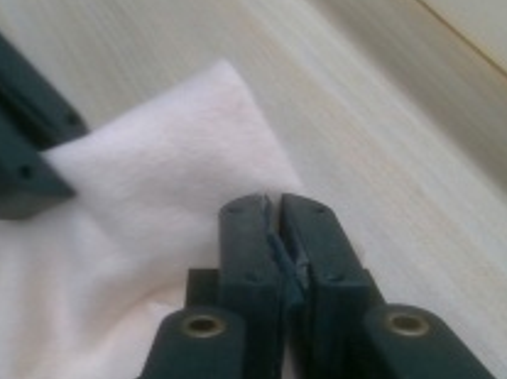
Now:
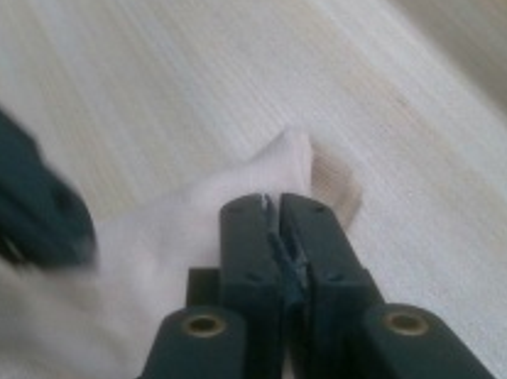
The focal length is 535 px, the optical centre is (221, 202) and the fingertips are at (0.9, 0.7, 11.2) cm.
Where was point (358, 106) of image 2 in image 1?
[375, 195]
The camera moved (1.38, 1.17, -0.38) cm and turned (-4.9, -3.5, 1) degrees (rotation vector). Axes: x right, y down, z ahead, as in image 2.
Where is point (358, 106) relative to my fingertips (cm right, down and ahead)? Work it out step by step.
In image 1: (375, 195)
Lens distortion: small
Corrected for the turn = (375, 195) rotated by (4.9, 3.5, -1) degrees = (411, 145)
Parallax in x = 411 - 358 = 53 px
Pixels from centre = 411 - 221 = 190 px
Depth = (focal length * move right - pixels from centre * move ahead) / parallax = (535 * 1.38 - 190 * (-0.38)) / 53 = (738.3 - (-72.2)) / 53 = 810.5 / 53 = 15.3 cm
Right of the camera = (x - centre x) * depth / focal length = (358 - 221) * 15.3 / 535 = 3.9 cm
Down from the camera = (y - centre y) * depth / focal length = (106 - 202) * 15.3 / 535 = -2.7 cm
Offset = (right, down, depth) - fingertips = (3.9, -2.7, 15.3) - (0.9, 0.7, 11.2) = (3.0, -3.4, 4.1) cm
If I closed now, would that point be between the fingertips? no
